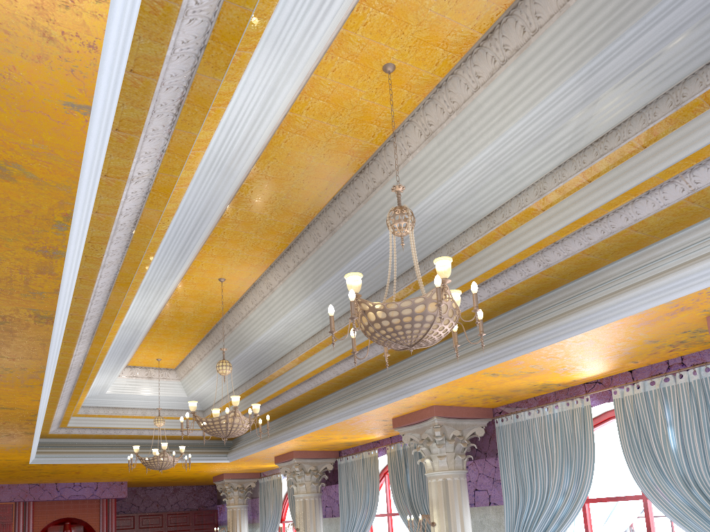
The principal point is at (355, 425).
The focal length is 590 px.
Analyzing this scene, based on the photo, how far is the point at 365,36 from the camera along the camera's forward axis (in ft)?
12.9

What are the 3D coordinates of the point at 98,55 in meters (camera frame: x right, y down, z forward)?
(-0.79, -1.14, 1.83)

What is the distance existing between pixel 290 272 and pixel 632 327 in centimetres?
388

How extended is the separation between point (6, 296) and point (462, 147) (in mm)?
3375

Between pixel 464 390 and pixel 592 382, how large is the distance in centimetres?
152

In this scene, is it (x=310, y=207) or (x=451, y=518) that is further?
(x=451, y=518)

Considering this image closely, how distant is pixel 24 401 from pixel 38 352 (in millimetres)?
1956

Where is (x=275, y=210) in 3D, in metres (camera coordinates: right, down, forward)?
(-0.81, -2.19, 6.06)

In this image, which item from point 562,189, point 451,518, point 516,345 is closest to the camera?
point 562,189

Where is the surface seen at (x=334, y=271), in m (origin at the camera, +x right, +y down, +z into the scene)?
(-0.22, -1.69, 6.50)

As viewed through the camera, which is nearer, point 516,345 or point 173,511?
point 516,345

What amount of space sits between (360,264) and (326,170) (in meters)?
1.13

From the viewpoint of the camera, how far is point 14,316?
3.92 m

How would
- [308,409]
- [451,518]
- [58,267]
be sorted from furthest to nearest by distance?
[308,409] → [451,518] → [58,267]

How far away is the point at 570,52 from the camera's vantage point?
3.67 metres

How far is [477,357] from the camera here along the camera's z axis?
616cm

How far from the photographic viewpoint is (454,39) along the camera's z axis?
402 cm

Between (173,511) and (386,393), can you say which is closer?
(386,393)

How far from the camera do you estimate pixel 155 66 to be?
8.56ft

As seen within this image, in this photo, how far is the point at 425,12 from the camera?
3780mm

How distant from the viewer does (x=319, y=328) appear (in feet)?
25.6

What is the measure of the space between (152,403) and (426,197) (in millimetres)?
8594

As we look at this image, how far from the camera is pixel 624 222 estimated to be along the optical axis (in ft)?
14.4
